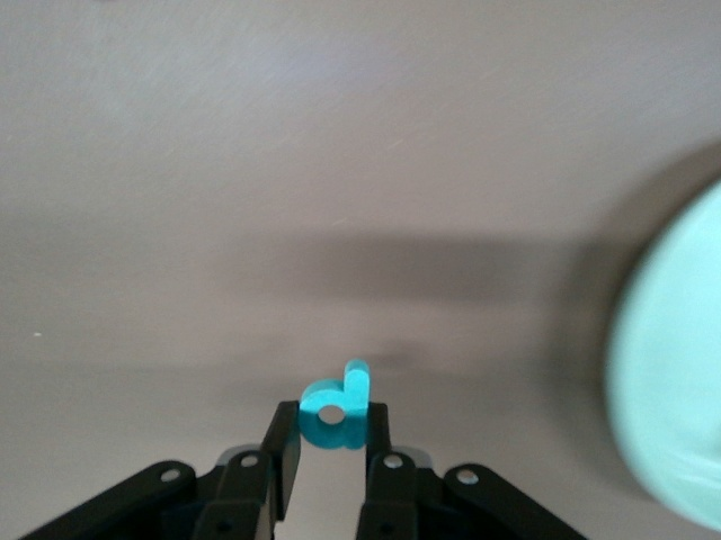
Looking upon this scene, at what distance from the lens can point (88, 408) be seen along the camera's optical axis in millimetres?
211

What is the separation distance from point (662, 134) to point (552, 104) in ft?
0.167

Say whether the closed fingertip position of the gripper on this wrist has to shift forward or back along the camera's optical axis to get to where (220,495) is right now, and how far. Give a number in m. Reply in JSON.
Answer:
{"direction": "back", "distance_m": 0.060}

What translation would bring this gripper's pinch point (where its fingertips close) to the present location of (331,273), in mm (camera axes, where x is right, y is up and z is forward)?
(-4, 59, 34)

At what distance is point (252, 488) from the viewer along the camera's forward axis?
106 millimetres

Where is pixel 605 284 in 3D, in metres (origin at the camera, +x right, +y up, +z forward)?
(0.112, -0.006, 0.201)

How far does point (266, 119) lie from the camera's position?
181 millimetres

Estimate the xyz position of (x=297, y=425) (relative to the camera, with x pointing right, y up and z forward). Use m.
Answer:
(-0.023, -0.055, 0.156)

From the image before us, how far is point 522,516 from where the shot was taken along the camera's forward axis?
0.312 ft

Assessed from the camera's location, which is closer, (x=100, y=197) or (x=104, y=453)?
(x=100, y=197)

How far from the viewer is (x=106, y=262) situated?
0.194 metres

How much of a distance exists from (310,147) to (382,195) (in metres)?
0.037

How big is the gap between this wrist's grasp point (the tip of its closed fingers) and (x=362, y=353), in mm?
50

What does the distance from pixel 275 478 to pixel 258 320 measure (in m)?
0.089

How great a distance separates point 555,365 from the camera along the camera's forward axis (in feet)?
0.691

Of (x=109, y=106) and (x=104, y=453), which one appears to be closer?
(x=109, y=106)

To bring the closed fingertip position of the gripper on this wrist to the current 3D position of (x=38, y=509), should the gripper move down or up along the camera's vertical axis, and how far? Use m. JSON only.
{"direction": "down", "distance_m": 0.063}

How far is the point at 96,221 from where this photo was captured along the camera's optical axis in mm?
189

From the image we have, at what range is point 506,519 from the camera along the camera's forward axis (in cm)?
9.4

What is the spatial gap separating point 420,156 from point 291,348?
0.105m

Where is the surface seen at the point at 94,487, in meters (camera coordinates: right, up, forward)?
(-0.138, -0.111, 0.222)

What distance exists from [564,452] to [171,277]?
0.213m

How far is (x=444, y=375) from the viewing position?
211 mm

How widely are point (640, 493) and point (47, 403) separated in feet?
1.006

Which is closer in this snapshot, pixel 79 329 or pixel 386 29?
pixel 386 29
